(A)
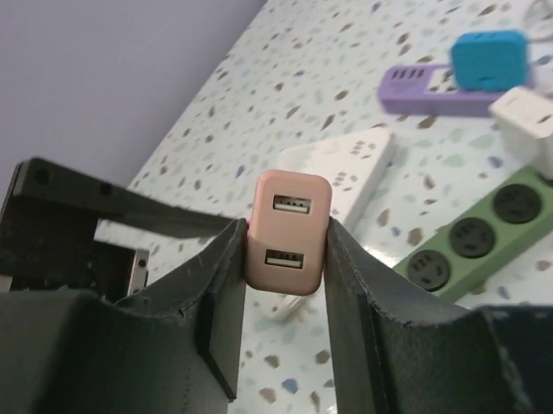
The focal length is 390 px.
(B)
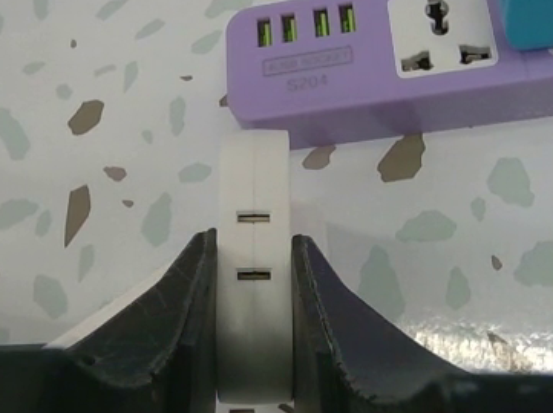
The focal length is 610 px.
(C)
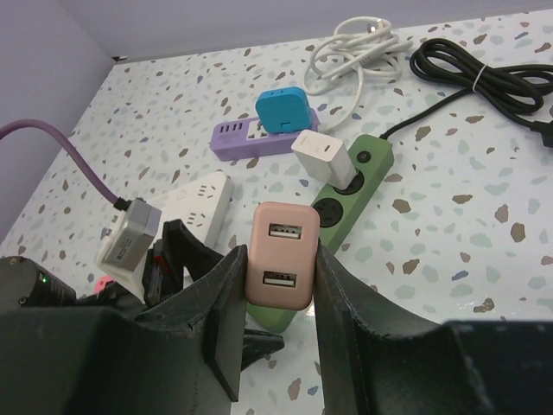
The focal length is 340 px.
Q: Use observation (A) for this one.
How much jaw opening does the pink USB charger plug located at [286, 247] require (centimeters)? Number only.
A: 2.5
